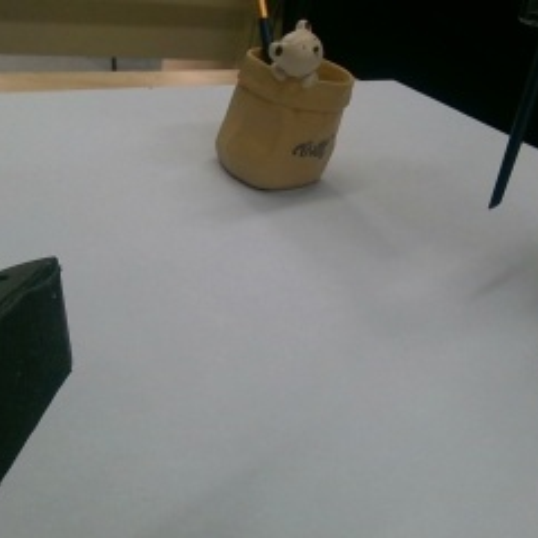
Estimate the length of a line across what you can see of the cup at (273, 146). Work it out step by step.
Physical size: about 7.4 cm
Edge pixels: (259, 189), (296, 79)
Size in pixels = sqrt((296 - 259)^2 + (189 - 79)^2) = 116 px
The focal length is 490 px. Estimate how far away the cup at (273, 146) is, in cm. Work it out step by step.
Depth = focal length * physical size / size in pixels = 490 * 7.4 / 116 = 31.3 cm
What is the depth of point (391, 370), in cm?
22.5
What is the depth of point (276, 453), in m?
0.177
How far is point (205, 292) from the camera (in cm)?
23.8
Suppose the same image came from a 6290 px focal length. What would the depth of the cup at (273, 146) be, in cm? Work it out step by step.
Depth = focal length * physical size / size in pixels = 6290 * 7.4 / 116 = 401.3 cm
